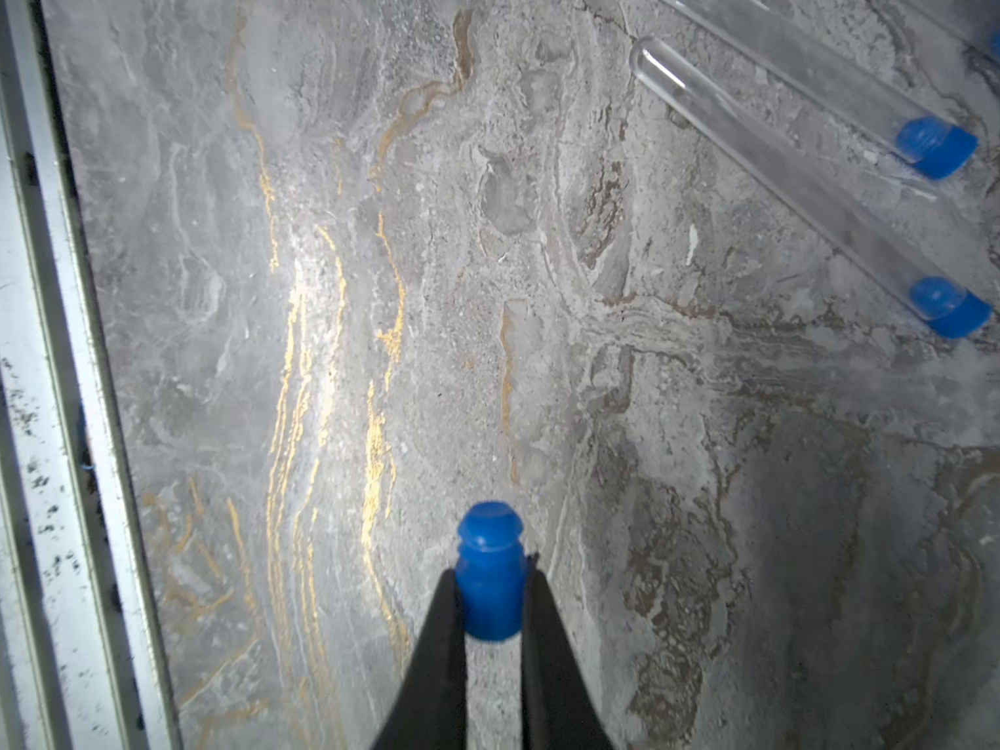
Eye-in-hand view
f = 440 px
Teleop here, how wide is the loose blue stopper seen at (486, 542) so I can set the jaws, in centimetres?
Around 1.4 centimetres
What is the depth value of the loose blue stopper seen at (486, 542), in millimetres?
Around 87 millimetres
